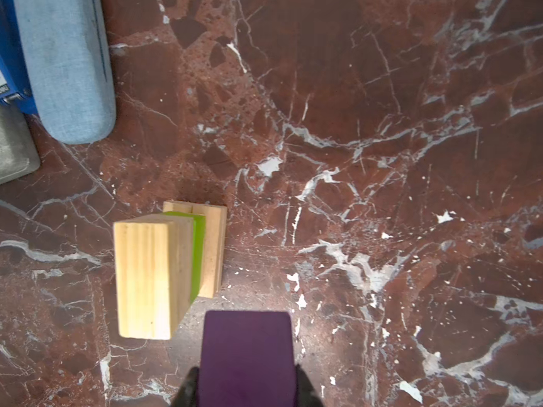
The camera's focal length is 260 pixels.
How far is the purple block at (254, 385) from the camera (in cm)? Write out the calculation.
Actual span ≈ 2.9 cm
Opposite edges: (198, 385), (296, 385)
Span in pixels = 296 − 198 = 98 px
Depth = focal length × actual span ÷ span in pixels = 260 × 2.9 ÷ 98 = 7.7 cm
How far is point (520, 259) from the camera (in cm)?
22.5
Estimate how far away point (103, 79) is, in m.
0.219
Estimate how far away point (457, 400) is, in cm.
24.9
